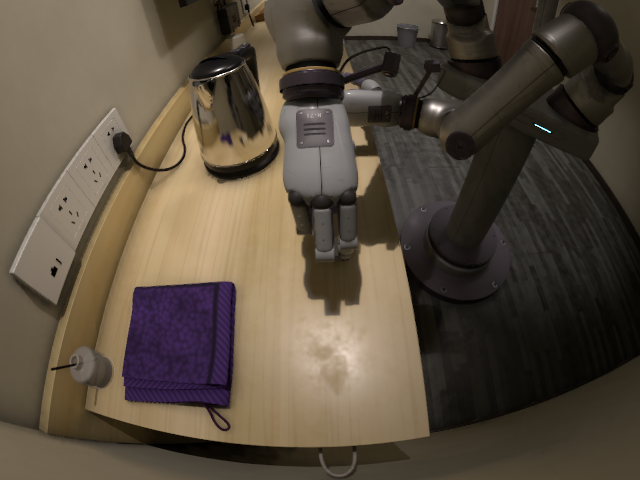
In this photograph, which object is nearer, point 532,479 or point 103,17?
point 532,479

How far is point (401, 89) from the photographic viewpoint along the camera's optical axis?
85.93 inches

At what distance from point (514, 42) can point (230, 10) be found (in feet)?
9.560

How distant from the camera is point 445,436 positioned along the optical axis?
594 mm

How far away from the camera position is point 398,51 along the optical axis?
9.191ft

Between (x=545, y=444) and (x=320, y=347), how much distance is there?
30.9cm

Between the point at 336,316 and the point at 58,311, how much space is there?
1.287 feet

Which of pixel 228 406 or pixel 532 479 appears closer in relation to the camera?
pixel 532 479

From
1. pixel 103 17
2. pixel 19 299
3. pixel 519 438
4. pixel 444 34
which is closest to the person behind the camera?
pixel 19 299

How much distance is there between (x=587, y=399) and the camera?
15.02 inches

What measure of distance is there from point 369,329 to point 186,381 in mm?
230

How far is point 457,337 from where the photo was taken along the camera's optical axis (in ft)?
3.348

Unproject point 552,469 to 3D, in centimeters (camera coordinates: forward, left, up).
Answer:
(12.7, -18.5, -18.3)

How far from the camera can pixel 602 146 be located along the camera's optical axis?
53.65 inches

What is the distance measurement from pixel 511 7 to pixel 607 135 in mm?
1787

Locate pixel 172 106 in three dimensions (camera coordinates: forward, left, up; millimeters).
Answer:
(600, 359, 325)

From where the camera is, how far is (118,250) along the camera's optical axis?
42.0 centimetres

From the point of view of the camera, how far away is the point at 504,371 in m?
0.910

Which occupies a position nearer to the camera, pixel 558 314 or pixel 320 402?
pixel 320 402

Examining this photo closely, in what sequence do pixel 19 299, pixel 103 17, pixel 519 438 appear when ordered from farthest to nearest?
1. pixel 103 17
2. pixel 519 438
3. pixel 19 299

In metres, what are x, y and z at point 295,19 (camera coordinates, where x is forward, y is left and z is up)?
(0.217, 0.023, 0.204)

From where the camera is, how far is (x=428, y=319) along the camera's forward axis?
1078 mm

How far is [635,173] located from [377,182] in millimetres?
2113
